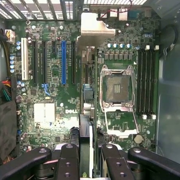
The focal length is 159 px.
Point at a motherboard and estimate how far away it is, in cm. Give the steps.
Pixel: (51, 107)
Endpoints: (17, 85), (156, 81)
Span in the image = √((156 − 17)² + (85 − 81)²) = 139 px
Physical span ≈ 30.3 cm
Distance from the camera = focal length × physical span / span in the image = 159 × 30.3 / 139 = 34.7 cm
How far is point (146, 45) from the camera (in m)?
0.335
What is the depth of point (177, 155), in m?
0.277
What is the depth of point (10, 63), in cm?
33.0
